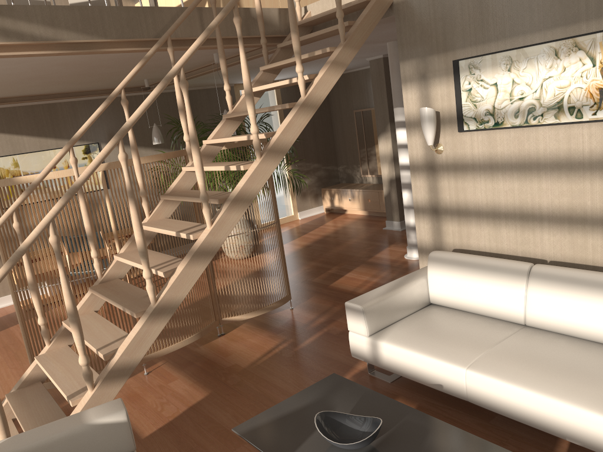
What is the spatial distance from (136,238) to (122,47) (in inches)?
67.1

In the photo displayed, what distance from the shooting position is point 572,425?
2.30m

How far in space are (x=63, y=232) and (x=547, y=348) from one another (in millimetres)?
3153

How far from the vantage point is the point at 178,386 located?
377 cm

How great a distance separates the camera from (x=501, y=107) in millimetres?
3377

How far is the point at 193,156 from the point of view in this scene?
2977 millimetres

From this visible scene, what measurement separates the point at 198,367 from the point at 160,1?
4.79 metres

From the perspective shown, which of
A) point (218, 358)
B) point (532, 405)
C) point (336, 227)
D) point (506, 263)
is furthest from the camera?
point (336, 227)

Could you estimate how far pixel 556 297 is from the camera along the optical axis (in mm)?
2897

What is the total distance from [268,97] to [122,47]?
5.04 meters

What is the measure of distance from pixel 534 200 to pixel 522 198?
0.09 metres

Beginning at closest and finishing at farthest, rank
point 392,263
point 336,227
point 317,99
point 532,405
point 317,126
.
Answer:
point 532,405, point 317,99, point 392,263, point 336,227, point 317,126

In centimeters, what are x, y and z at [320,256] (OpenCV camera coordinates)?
(24, 39, 664)

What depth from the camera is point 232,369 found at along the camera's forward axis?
3912 mm

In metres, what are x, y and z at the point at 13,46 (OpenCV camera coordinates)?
(-1.84, -1.15, 3.34)

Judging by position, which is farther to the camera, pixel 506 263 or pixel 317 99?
pixel 317 99

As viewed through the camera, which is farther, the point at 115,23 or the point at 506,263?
the point at 115,23

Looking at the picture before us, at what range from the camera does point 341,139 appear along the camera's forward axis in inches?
373

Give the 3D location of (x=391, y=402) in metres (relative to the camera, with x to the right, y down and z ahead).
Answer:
(0.46, 0.90, 2.65)

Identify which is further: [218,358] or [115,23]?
[218,358]

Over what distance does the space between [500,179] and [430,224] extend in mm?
718

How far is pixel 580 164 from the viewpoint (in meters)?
3.09

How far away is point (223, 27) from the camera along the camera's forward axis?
13.7ft
